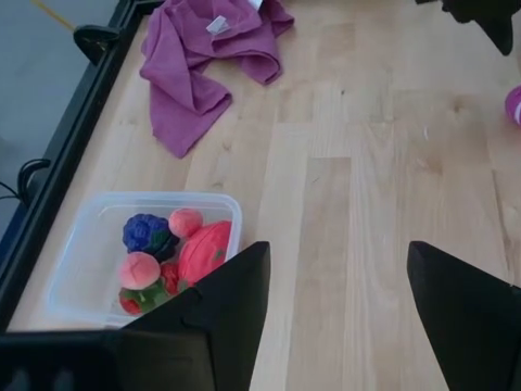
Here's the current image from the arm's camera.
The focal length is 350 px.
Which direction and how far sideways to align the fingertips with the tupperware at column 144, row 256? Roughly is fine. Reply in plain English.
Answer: To be in line with the tupperware at column 144, row 256, the fingertips should slide 16 cm left.
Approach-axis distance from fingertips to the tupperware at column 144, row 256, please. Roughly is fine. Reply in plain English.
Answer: Depth-wise, along the approach, the tupperware at column 144, row 256 lies in front of the fingers by 18 cm.
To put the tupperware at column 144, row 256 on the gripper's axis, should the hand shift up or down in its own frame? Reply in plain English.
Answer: For pointing at the tupperware at column 144, row 256, the required vertical shift in the gripper's own frame is down.
